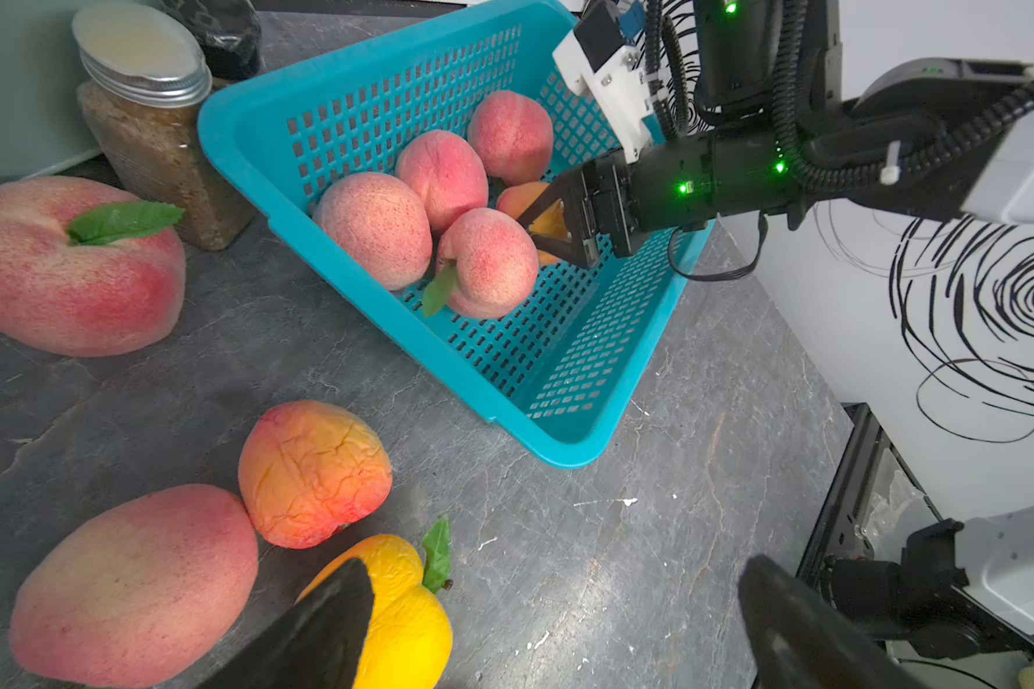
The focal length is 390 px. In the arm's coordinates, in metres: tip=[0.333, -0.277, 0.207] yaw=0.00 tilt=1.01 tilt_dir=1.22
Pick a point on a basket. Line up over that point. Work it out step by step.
Basket: pixel (373, 47)
Going straight down, the gripper lands at: (424, 562)
Error right in the image: about -0.083 m
Error up in the image: about 0.275 m
Image right, in the arm's axes = (cos(yaw), sin(yaw)) = (cos(0.00), sin(0.00)) = (1.000, 0.000)
Image up, in the arm's axes = (-sin(yaw), cos(yaw)) = (0.000, 1.000)
Move = error right * image right + error up * image up = -0.083 * (1.000, 0.000) + 0.275 * (0.000, 1.000) = (-0.083, 0.275) m
New position = tip + move = (0.333, -0.277) + (-0.083, 0.275) = (0.250, -0.002) m
Length of the move = sqrt((-0.083)^2 + 0.275^2) = 0.287 m
Lined up to begin with (within 0.02 m)? 0.287 >= 0.02, so no
